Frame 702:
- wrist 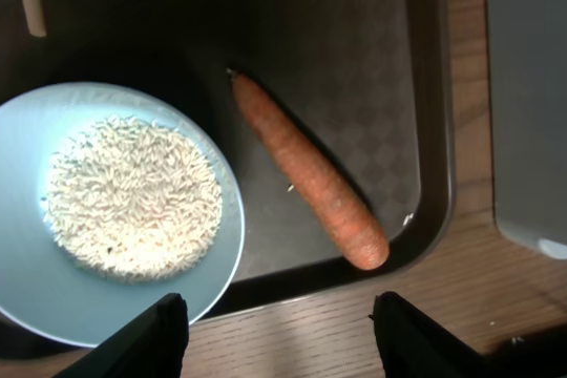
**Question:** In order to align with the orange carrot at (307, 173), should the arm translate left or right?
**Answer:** right

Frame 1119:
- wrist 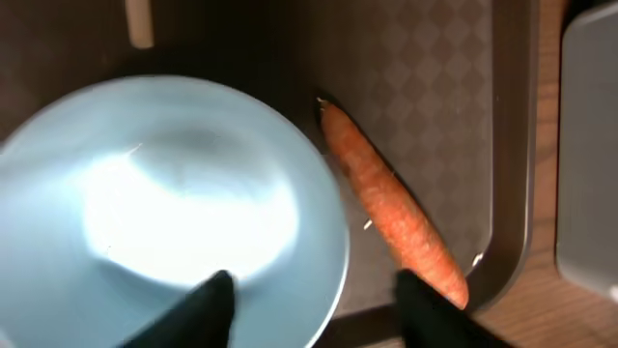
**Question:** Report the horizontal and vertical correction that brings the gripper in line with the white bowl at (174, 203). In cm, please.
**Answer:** left by 5.9, up by 0.1

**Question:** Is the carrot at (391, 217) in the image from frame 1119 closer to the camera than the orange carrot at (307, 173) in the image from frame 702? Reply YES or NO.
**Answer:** YES.

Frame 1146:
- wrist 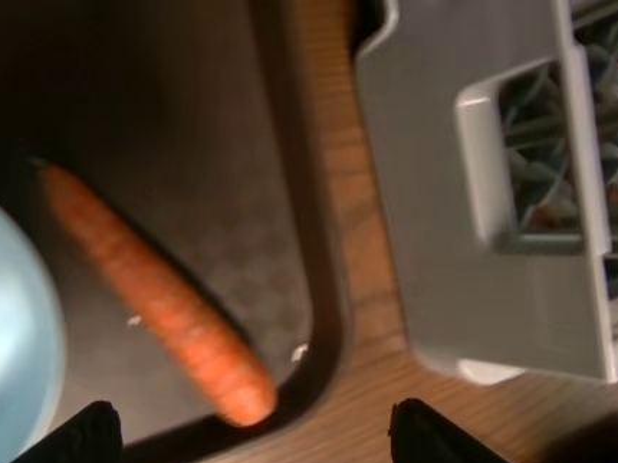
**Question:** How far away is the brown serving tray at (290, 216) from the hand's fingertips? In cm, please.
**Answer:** 13.4

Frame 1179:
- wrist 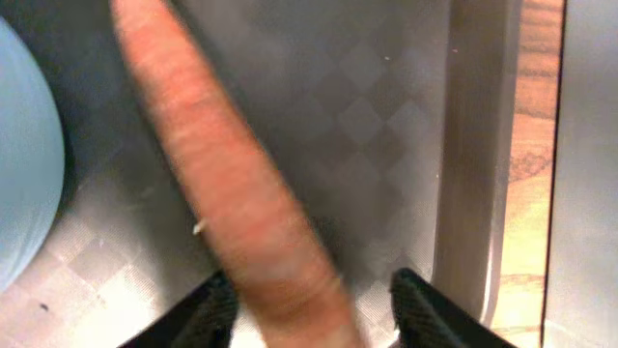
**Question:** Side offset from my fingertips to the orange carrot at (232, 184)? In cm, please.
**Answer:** left by 1.8

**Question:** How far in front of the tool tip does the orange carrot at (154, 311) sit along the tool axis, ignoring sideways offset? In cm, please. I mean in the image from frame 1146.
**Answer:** 7.8

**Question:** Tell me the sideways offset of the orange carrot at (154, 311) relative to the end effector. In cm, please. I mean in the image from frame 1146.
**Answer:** left by 3.6

